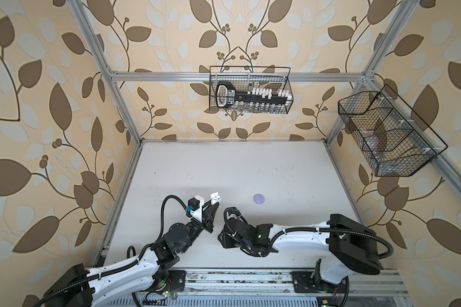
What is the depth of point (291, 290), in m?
0.741
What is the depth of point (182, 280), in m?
0.747
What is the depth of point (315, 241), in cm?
48.1
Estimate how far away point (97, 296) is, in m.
0.455
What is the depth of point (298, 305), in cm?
70.8
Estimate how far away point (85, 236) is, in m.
0.813
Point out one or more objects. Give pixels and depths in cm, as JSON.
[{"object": "purple round charging case", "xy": [259, 199], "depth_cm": 96.4}, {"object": "aluminium base rail", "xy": [198, 283], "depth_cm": 76.3}]
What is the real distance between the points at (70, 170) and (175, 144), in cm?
58.2
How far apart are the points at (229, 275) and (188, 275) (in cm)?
15.6
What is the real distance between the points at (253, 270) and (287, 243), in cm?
32.3
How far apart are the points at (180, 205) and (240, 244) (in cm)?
23.2
